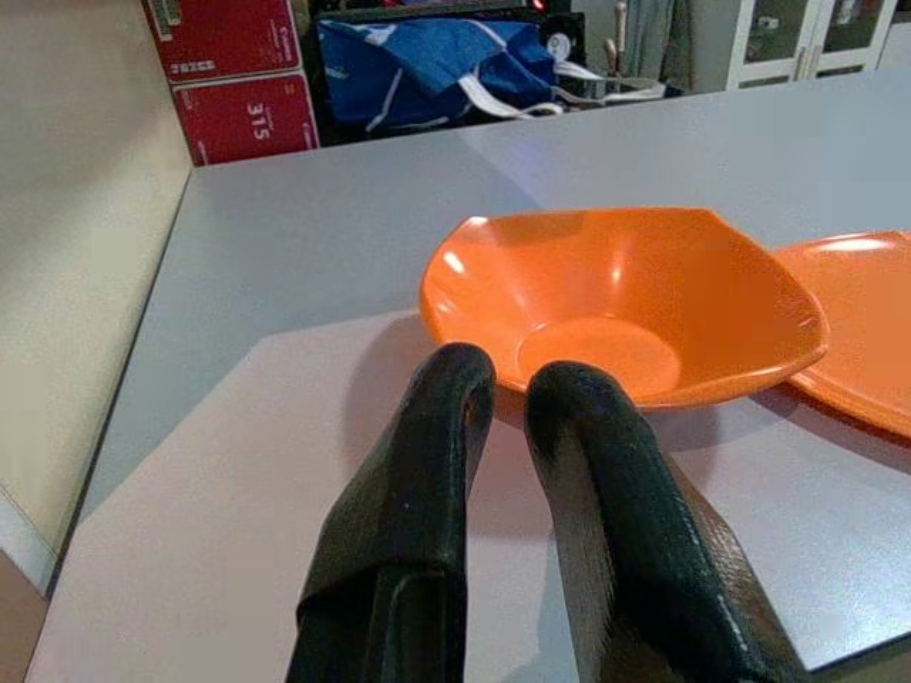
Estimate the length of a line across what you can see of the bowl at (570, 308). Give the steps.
Physical size: about 18.5 cm
Opposite edges: (422, 308), (819, 308)
Apparent size = 819 - 422 = 397 px
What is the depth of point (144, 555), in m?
0.236
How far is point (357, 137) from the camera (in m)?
0.871
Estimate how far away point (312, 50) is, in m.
0.840
